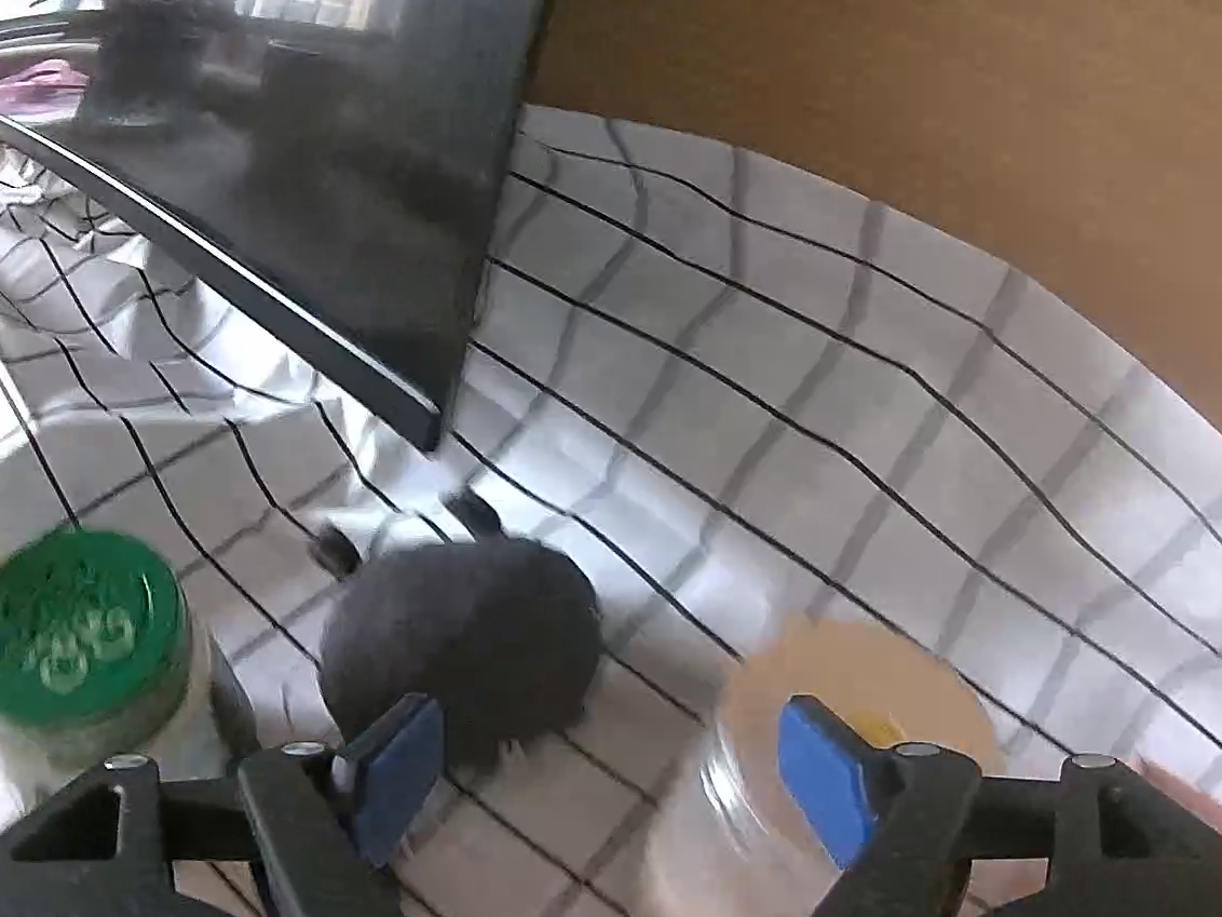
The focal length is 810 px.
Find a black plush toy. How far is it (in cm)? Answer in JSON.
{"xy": [490, 626], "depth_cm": 21.4}
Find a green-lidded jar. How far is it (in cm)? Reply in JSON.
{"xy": [89, 656], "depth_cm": 15.4}
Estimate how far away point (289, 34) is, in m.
0.203
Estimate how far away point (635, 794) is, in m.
0.252
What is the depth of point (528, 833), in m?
0.234
